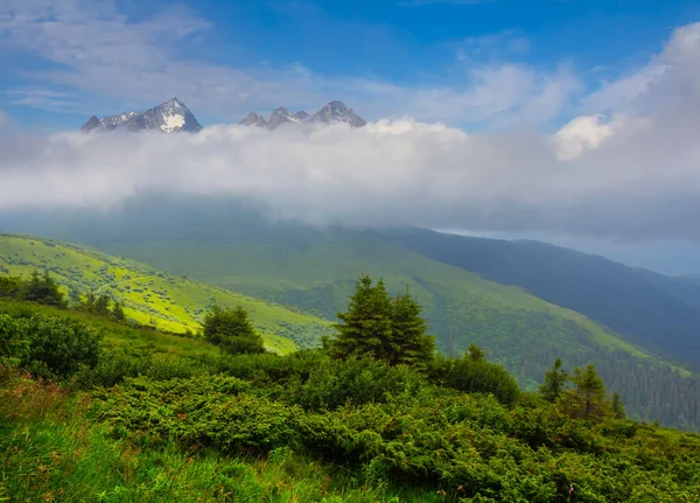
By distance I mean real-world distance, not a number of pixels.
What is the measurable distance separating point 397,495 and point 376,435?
3.68 ft

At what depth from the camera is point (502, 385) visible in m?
23.7

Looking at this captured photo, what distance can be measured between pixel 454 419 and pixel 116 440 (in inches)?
281

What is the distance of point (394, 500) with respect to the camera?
19.7 ft

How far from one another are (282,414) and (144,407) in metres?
2.86

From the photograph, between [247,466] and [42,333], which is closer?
[247,466]

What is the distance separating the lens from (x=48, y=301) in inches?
2346

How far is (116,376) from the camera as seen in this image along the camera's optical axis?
1148 centimetres

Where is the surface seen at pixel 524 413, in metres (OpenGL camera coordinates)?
(4.62, -4.30, -10.76)

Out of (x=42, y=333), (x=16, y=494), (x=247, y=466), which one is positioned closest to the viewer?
(x=16, y=494)

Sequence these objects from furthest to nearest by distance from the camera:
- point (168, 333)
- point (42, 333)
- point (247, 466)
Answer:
point (168, 333), point (42, 333), point (247, 466)

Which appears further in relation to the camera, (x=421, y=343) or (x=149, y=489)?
(x=421, y=343)

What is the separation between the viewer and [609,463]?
8328mm

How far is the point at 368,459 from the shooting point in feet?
25.1

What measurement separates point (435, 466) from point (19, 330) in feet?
35.4

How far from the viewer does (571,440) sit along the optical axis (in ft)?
32.0

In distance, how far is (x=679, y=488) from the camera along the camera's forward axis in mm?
7418

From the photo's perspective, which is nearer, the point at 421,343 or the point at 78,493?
the point at 78,493

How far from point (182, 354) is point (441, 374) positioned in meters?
16.1

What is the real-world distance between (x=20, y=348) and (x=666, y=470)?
14448 mm

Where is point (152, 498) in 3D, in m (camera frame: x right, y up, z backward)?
(-2.32, -2.90, -4.76)

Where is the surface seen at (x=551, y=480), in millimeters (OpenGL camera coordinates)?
(3384, -3845, -6824)

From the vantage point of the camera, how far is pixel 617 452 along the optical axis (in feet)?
31.1
